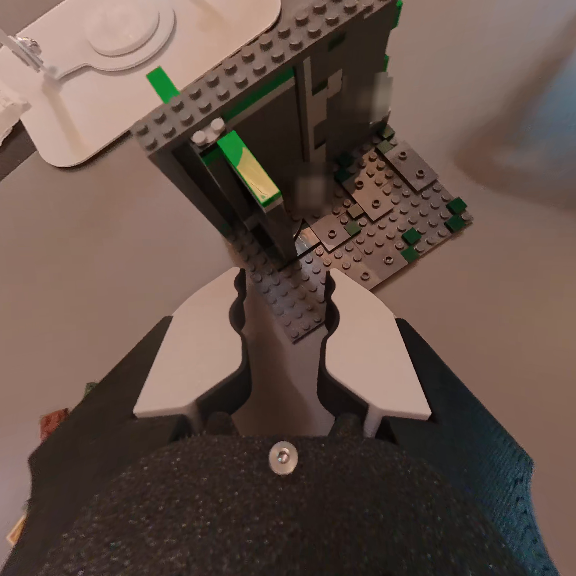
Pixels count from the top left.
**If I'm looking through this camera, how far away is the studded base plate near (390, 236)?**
I'd estimate 0.146 m.

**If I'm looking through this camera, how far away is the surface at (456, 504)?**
I'd estimate 0.043 m.

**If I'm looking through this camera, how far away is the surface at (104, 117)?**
I'd estimate 0.193 m.

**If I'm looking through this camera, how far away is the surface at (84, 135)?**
I'd estimate 0.191 m.

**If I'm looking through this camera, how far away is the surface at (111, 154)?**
I'd estimate 0.190 m.

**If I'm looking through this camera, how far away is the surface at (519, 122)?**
I'd estimate 0.155 m.

